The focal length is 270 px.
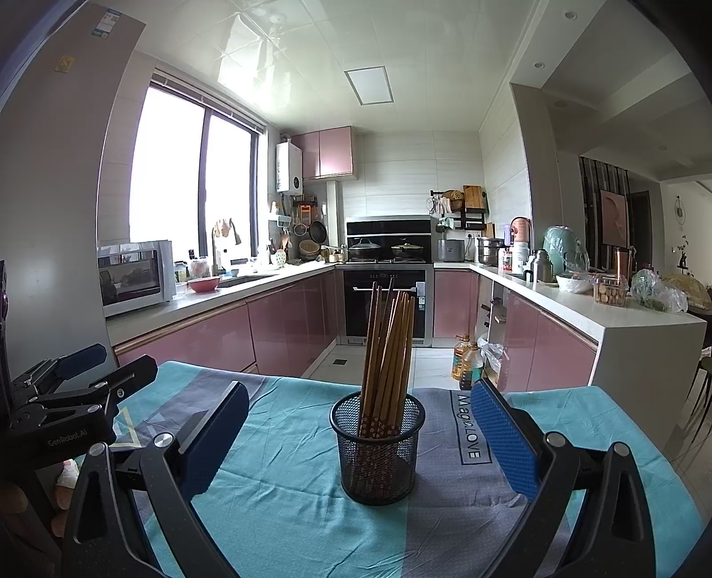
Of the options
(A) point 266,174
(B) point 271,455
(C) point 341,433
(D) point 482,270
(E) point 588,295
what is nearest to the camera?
(C) point 341,433

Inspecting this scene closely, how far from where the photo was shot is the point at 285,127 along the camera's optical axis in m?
2.244

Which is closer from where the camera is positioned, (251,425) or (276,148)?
(251,425)

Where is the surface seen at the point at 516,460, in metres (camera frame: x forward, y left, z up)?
(0.070, -0.053, -0.051)

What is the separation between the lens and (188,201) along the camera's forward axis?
1477 mm

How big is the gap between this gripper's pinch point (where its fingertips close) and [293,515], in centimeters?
18.9

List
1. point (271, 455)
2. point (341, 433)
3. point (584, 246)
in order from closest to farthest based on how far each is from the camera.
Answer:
point (341, 433) < point (271, 455) < point (584, 246)

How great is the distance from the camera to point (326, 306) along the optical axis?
2.384 metres

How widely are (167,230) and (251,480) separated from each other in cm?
165.0

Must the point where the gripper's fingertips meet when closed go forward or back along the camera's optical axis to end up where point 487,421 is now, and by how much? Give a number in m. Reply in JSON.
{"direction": "back", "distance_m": 0.035}

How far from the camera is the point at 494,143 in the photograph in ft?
6.182

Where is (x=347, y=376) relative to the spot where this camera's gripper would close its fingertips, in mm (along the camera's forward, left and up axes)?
(1845, 74, -469)

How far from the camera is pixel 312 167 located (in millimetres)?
2550

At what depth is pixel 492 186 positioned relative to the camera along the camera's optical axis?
2203mm

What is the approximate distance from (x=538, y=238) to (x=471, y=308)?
3.131 feet

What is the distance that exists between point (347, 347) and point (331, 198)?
5.178 ft

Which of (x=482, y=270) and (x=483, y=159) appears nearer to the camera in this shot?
(x=482, y=270)

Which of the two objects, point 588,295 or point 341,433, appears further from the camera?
point 588,295

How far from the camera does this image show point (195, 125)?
4.458ft

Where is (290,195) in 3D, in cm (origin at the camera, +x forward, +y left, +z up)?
(256.6, 68.2, 114.6)

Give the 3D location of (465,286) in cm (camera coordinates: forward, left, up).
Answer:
(223.2, -93.2, 18.7)

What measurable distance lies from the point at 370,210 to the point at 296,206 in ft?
2.576

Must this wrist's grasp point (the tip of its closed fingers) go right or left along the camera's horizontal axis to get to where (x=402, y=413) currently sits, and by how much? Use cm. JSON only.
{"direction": "right", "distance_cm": 4.3}

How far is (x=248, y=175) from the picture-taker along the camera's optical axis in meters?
2.146

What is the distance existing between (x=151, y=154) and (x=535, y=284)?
6.978 feet

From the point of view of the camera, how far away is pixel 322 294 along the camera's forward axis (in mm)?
2290

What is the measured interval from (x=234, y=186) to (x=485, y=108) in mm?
2315
